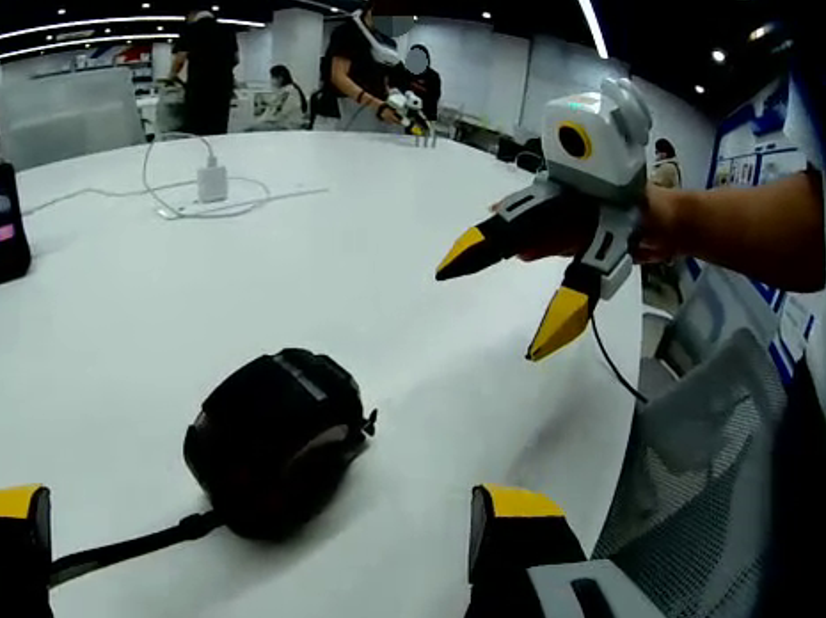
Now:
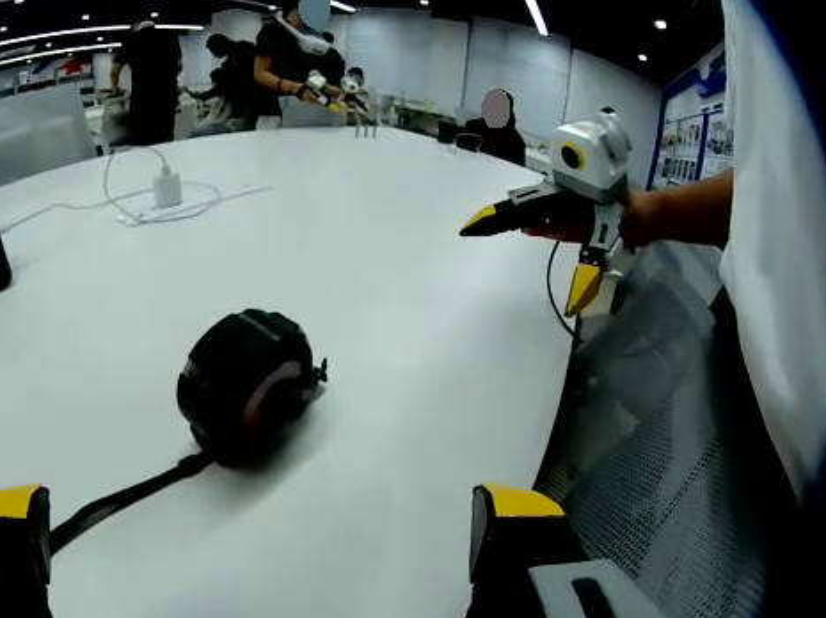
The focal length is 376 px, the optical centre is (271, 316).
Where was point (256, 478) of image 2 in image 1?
[273, 548]
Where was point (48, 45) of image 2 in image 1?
[107, 31]
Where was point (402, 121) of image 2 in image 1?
[459, 135]
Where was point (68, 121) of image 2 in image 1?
[119, 107]
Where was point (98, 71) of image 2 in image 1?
[157, 61]
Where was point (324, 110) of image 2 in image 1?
[387, 120]
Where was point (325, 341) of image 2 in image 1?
[375, 380]
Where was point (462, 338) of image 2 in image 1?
[526, 388]
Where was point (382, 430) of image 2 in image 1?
[429, 500]
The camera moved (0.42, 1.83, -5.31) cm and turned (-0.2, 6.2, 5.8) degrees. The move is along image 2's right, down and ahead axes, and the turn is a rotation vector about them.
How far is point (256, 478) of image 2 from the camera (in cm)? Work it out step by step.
In image 1: (273, 548)
Lens distortion: too large to triangulate
Depth by eye: about 22.5 cm
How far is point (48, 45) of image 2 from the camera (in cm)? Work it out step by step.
In image 1: (107, 31)
Lens distortion: too large to triangulate
Depth by eye: about 415.0 cm
